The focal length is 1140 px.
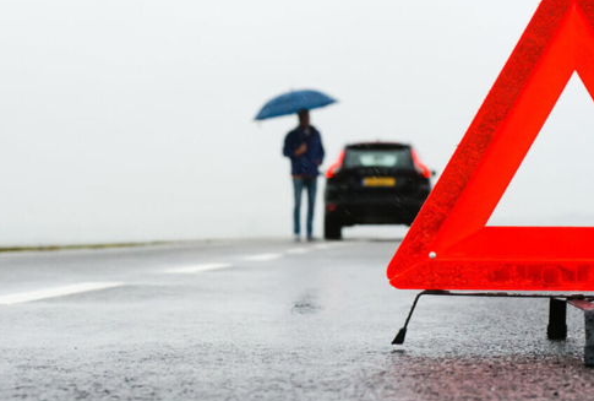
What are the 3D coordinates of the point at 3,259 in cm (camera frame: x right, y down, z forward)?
(-304, 61, 1171)

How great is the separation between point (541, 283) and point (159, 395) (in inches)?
61.2

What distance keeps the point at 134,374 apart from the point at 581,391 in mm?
1345

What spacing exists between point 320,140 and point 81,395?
15.9m

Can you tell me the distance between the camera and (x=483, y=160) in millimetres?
4164

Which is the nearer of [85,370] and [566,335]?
[85,370]

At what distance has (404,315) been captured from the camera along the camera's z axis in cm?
558

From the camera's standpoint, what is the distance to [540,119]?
4193mm

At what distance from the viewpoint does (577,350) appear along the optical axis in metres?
4.23

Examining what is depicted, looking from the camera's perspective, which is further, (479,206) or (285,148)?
(285,148)

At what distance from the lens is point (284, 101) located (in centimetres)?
1978

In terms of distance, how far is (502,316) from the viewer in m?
5.52

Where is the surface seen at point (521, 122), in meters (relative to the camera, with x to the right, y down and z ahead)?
(0.82, -0.29, 4.19)

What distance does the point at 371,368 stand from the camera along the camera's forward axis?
3.67 m

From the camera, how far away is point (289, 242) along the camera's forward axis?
1882 cm

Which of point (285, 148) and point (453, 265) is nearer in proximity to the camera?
point (453, 265)

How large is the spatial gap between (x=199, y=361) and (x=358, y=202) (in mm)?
15006

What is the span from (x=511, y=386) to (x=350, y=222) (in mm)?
15930

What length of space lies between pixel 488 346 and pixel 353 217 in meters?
14.7

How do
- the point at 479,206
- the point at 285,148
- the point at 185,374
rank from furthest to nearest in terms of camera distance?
the point at 285,148 → the point at 479,206 → the point at 185,374

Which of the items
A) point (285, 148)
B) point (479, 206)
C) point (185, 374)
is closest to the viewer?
point (185, 374)

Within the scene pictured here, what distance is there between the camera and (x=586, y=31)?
14.0 ft

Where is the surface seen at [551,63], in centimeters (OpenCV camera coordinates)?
(95, -51, 425)
